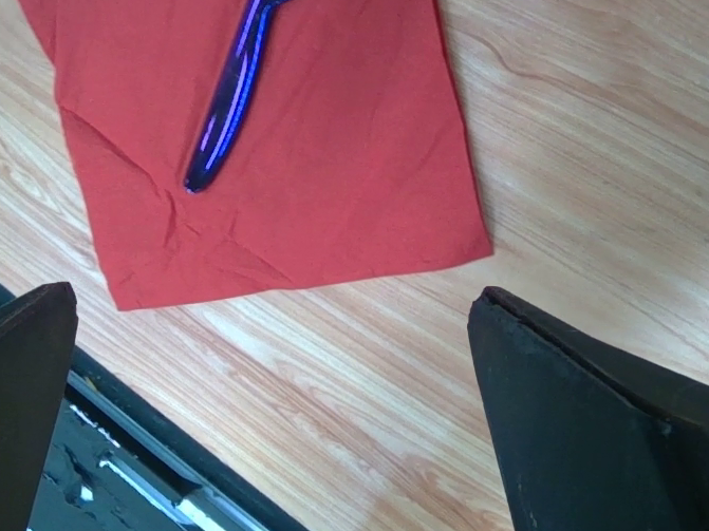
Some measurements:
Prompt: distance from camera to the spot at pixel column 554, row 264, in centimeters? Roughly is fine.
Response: It's roughly 27 cm from the lens.

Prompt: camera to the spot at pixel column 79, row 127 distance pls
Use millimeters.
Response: Roughly 332 mm from the viewpoint.

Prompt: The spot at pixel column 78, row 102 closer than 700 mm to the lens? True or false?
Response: True

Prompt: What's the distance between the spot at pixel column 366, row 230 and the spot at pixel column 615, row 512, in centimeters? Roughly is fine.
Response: approx 21 cm

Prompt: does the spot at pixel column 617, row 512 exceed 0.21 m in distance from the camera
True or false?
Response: False

